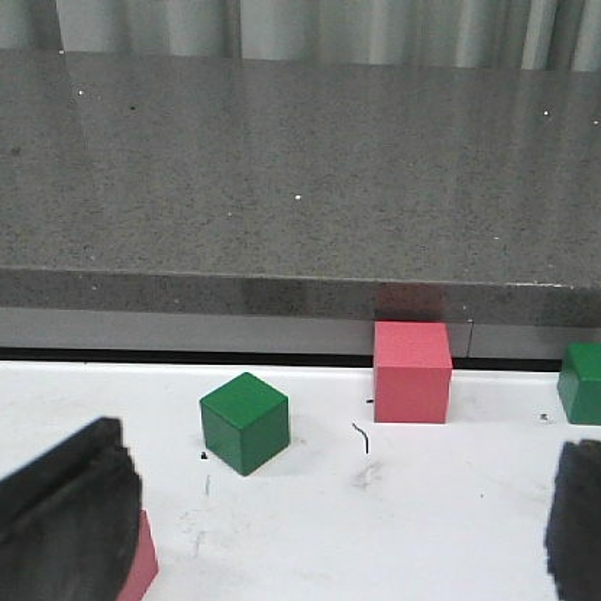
Planning a pinch grasp on the red cube at (412, 351): how wide is it? Reply in plain English.
The estimated width of the red cube at (412, 351) is 2.3 inches.
What is the depth value of the red cube at (412, 351)? Reply in plain English.
Relative to the camera, the red cube at (412, 351) sits at a depth of 22.1 inches.
